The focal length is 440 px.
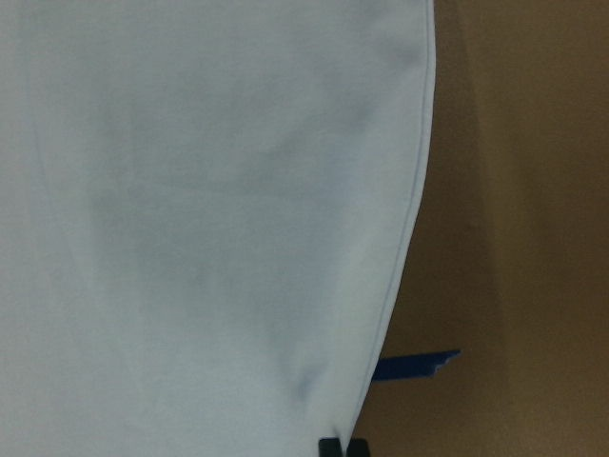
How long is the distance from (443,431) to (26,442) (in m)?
0.195

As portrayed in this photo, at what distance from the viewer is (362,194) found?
0.641 feet

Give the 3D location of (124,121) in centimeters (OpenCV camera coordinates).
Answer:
(-8.6, -5.0, 20.7)

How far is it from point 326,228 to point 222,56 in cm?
9.3

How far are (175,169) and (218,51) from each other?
5.8 cm

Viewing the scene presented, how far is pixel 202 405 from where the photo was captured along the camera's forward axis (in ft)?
0.659

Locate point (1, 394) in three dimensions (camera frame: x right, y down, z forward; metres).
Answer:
(-0.147, 0.081, 0.211)

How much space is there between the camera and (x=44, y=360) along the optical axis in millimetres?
209

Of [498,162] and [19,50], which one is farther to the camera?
[19,50]

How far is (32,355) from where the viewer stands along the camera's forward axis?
210 mm

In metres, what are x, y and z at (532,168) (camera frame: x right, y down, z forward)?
(0.098, -0.025, 0.190)

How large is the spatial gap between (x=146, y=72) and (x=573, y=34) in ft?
0.629

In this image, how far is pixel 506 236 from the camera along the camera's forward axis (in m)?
0.191

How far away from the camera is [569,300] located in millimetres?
188

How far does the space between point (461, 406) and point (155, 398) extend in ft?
0.452

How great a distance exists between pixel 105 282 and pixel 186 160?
0.227 feet

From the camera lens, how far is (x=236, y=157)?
0.202 metres

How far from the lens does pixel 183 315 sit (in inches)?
8.00

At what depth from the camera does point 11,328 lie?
21.1cm
